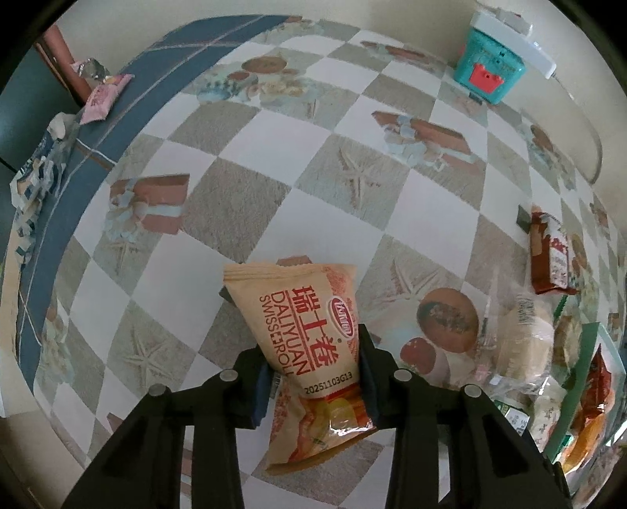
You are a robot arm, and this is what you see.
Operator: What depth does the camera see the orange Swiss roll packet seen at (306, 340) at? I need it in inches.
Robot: 3.5 inches.
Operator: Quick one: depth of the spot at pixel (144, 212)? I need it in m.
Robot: 0.149 meters.
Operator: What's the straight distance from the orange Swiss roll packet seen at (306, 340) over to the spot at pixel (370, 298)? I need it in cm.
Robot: 6.2 centimeters.
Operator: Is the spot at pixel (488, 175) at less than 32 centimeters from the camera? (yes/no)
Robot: Yes.
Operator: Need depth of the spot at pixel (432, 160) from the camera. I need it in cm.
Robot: 16.3 centimeters.
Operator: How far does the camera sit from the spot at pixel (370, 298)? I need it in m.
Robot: 0.139 meters.
